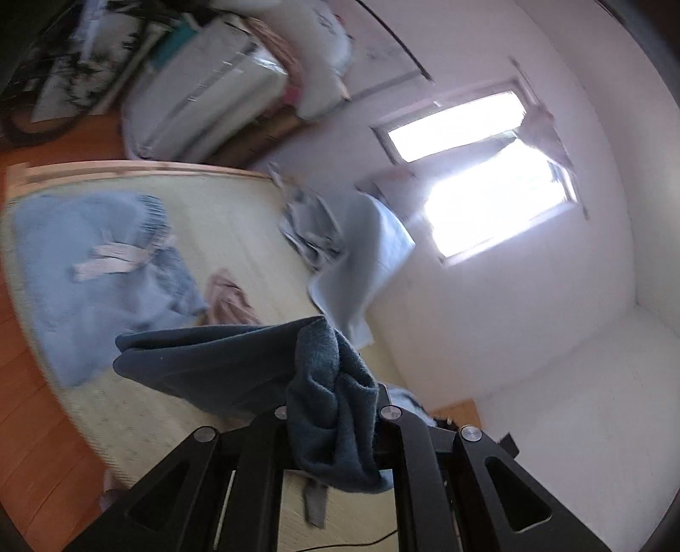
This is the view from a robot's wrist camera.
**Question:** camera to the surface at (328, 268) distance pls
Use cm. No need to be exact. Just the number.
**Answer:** 115

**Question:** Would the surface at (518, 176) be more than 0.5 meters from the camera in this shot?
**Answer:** Yep.

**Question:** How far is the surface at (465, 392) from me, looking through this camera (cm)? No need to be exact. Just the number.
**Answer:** 185

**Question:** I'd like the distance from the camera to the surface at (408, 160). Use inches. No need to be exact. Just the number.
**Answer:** 50

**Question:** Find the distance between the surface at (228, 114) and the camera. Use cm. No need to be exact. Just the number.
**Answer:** 77

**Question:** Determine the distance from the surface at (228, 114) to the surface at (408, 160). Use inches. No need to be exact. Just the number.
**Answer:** 37

